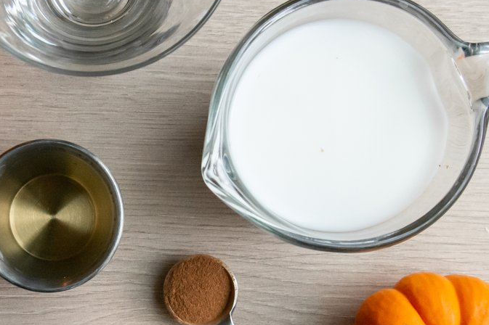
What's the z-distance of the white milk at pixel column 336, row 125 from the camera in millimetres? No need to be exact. ~327mm
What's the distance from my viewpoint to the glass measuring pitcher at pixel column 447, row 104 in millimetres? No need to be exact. ~330mm
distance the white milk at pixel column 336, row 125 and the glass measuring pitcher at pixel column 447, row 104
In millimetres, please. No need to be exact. ~42mm
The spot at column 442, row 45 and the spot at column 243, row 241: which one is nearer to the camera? The spot at column 442, row 45
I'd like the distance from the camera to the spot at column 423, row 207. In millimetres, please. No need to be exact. ~329mm
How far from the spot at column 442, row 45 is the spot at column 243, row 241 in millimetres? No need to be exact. ~116mm
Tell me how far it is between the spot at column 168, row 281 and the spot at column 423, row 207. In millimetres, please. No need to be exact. ~107mm
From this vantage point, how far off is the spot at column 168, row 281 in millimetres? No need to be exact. ~373mm
